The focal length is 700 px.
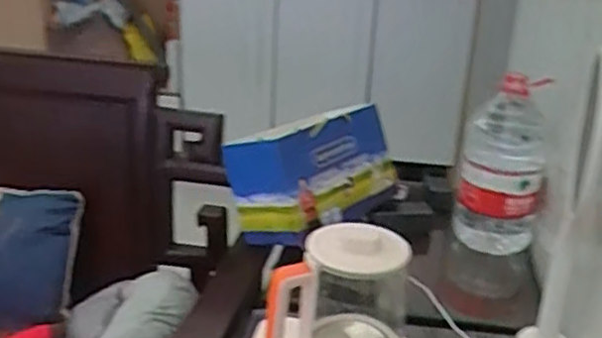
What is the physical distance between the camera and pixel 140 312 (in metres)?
1.134

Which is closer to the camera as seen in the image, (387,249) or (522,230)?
(387,249)

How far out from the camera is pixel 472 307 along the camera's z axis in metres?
1.373

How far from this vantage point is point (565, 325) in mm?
1029

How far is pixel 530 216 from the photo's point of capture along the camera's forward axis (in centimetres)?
132.7

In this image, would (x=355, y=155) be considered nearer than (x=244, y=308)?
No

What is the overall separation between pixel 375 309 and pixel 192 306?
0.321 metres

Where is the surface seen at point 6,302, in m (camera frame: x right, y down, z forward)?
(-0.562, 0.257, 1.359)

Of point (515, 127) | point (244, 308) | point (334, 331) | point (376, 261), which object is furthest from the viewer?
point (515, 127)

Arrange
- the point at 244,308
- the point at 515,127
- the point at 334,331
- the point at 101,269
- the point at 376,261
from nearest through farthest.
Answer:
the point at 376,261 < the point at 334,331 < the point at 244,308 < the point at 515,127 < the point at 101,269

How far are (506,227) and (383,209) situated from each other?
245mm

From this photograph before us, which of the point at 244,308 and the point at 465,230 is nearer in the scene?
the point at 244,308

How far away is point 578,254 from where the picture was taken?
1009 millimetres

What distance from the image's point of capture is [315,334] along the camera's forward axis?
102.2 cm

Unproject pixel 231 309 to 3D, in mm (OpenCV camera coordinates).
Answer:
(-114, 233, 1152)

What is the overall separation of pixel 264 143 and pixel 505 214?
0.493m

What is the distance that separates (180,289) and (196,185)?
0.756 ft

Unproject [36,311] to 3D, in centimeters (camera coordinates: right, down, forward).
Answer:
(-51.2, 27.7, 137.2)

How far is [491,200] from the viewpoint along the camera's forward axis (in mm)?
1322

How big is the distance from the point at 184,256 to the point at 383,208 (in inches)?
16.96

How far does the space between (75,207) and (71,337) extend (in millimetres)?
252

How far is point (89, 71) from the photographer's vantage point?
1.339m

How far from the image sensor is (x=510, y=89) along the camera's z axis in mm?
1278
